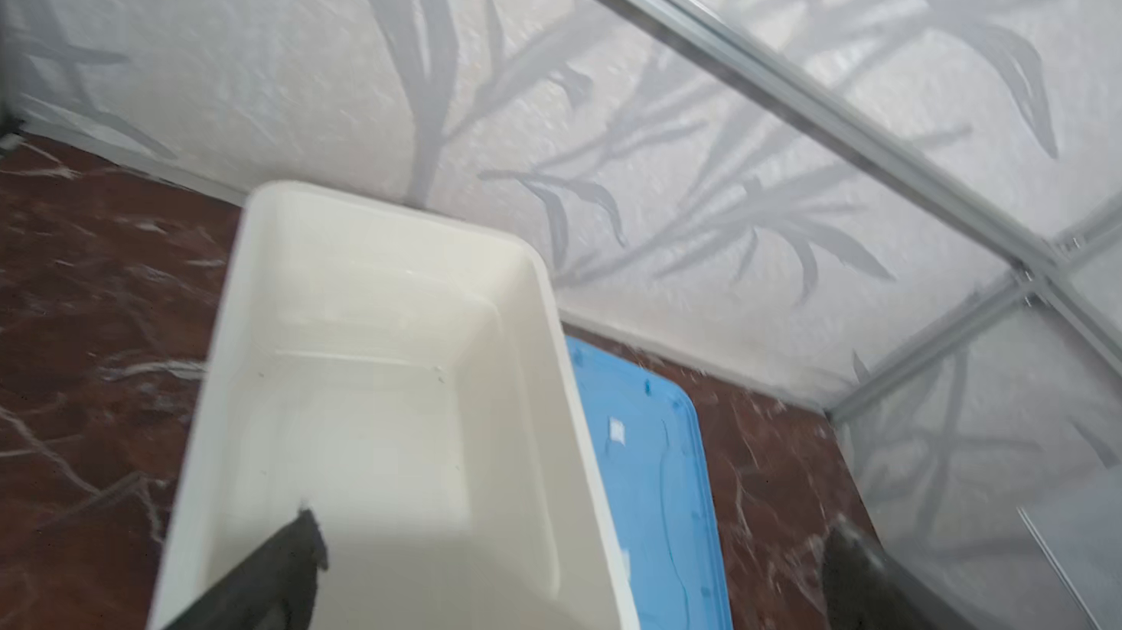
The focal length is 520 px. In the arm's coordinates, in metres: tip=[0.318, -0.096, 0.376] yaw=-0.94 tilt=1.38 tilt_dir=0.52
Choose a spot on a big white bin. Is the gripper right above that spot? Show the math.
Big white bin: pixel (388, 407)
Going straight down, the gripper lands: below the image
Error right in the image: about 0.016 m
Error up in the image: about 0.256 m
Image right, in the arm's axes = (cos(yaw), sin(yaw)) = (cos(-0.94), sin(-0.94)) = (0.590, -0.808)
Image up, in the arm's axes = (-sin(yaw), cos(yaw)) = (0.808, 0.590)
Move = error right * image right + error up * image up = 0.016 * (0.590, -0.808) + 0.256 * (0.808, 0.590) = (0.216, 0.138) m
New position = tip + move = (0.318, -0.096) + (0.216, 0.138) = (0.534, 0.042) m
Distance to move = sqrt(0.216^2 + 0.138^2) = 0.256 m
Lined up (within 0.02 m)? 0.256 >= 0.02, so no
